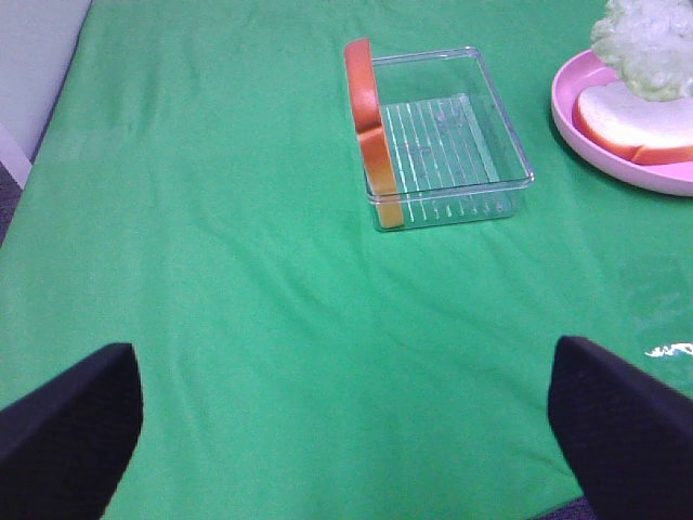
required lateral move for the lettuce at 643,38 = right
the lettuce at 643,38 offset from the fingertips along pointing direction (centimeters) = 33.5
